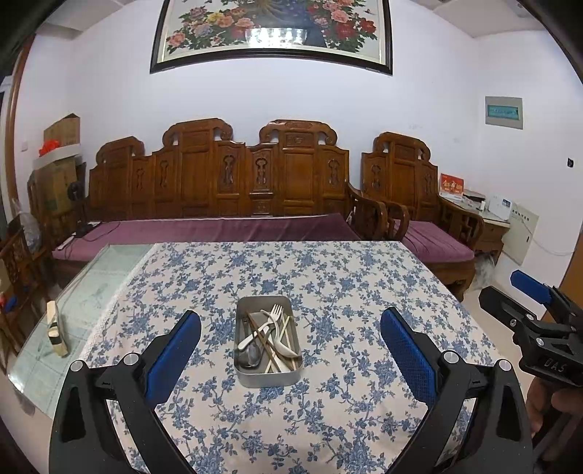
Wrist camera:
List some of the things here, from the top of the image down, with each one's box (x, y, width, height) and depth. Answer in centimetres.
1. wooden sofa: [53, 118, 322, 165]; 139.3 cm
2. wooden armchair: [361, 132, 123, 169]; 127.3 cm
3. purple seat cushion: [52, 214, 308, 47]; 132.5 cm
4. purple seat cushion: [402, 221, 72, 42]; 111.8 cm
5. blue floral tablecloth: [82, 242, 417, 232]; 31.2 cm

